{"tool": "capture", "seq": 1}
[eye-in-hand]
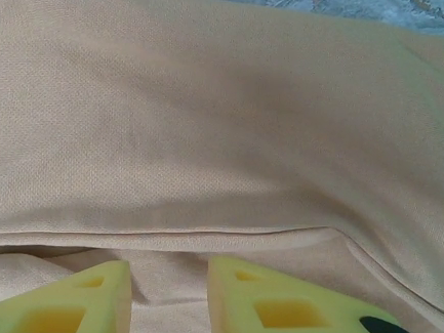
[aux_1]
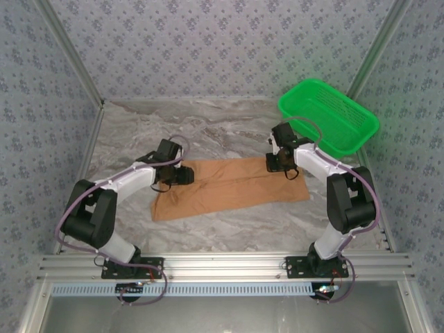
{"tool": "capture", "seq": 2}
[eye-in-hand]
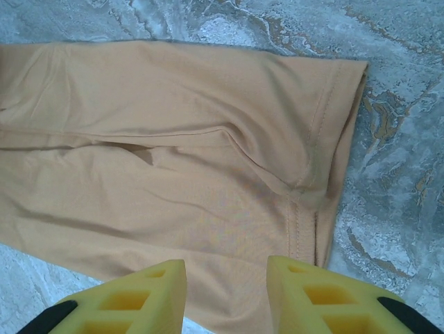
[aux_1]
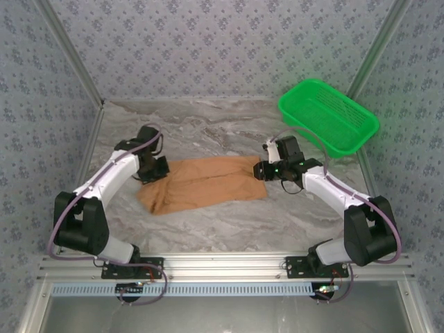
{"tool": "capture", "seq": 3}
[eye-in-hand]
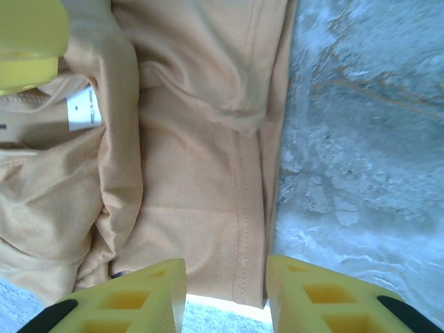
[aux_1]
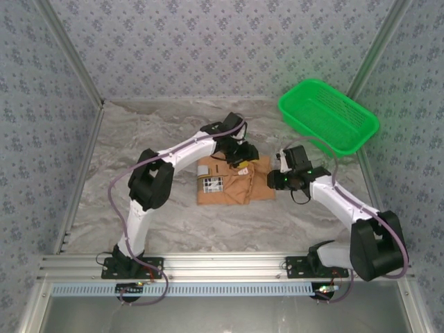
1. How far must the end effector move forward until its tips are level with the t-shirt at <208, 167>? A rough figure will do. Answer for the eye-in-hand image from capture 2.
approx. 11 centimeters
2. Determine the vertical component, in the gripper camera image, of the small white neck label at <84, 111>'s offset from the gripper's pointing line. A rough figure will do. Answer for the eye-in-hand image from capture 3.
3 centimeters up
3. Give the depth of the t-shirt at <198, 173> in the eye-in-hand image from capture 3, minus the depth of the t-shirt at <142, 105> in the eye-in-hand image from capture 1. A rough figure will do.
3 centimeters
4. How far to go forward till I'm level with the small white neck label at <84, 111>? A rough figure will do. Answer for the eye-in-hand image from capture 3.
approx. 9 centimeters
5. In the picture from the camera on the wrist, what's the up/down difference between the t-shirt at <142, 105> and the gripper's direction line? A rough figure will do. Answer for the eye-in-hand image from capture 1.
2 centimeters up
